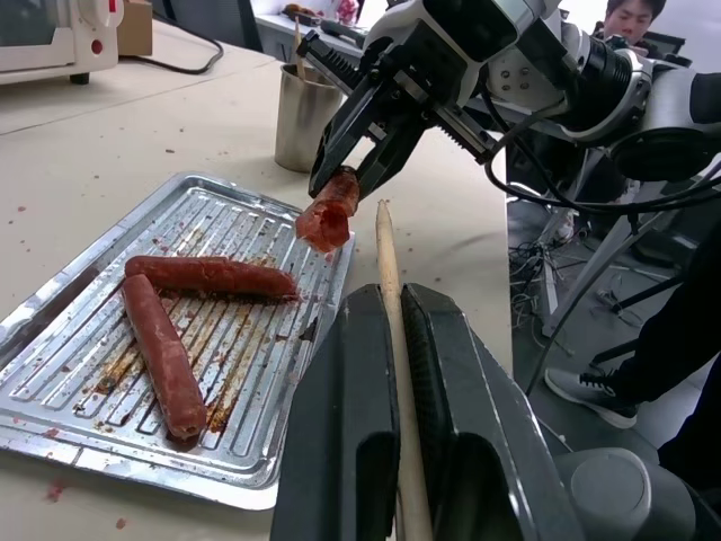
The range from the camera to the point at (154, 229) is 28.5cm.
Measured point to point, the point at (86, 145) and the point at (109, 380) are 26.2cm apart.
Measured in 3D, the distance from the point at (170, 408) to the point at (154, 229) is 14.6cm.
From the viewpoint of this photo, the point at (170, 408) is 17.7cm away.
